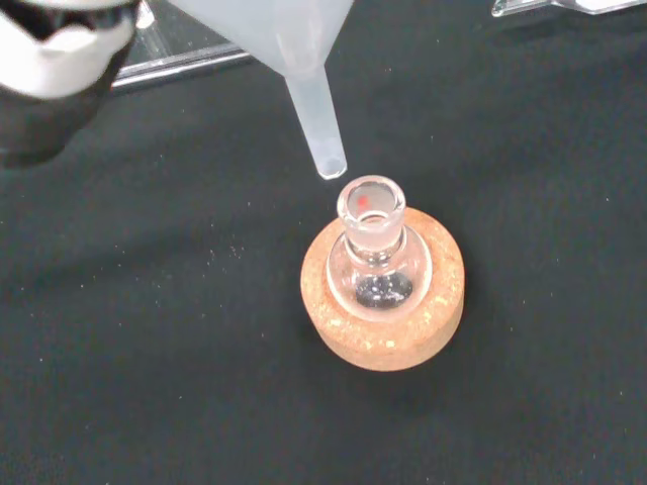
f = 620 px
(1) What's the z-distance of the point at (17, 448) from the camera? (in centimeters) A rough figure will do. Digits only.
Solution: 32
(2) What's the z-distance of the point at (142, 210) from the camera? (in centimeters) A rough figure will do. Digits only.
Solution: 38
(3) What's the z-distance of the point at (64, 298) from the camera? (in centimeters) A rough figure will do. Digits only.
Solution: 36
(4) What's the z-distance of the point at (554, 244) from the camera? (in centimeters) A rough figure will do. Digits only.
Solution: 32
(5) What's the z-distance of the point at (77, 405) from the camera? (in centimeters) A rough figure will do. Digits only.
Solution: 32
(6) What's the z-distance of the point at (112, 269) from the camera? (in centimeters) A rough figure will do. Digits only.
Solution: 36
